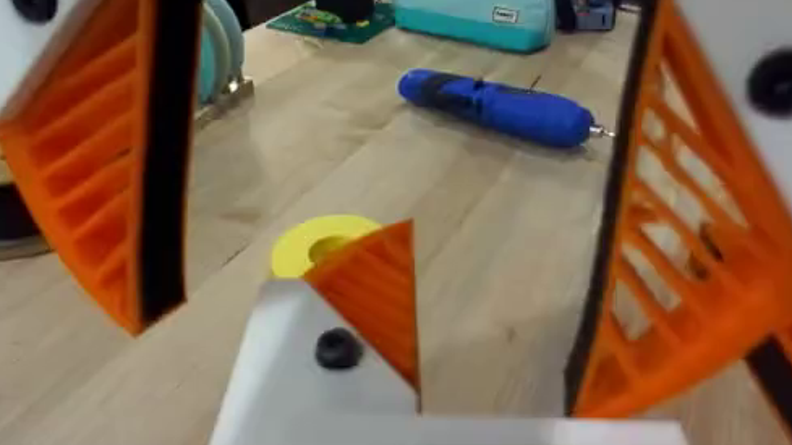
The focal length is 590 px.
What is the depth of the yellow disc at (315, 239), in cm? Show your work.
Physical span: about 7.5 cm
Endpoints: (272, 267), (355, 215)
Apparent span = sqrt((355 - 272)^2 + (267 - 215)^2) = 98 px
Depth = focal length * physical span / apparent span = 590 * 7.5 / 98 = 45.2 cm
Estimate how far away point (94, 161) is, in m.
0.149
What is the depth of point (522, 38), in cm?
74.8
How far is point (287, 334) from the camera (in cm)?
11.4
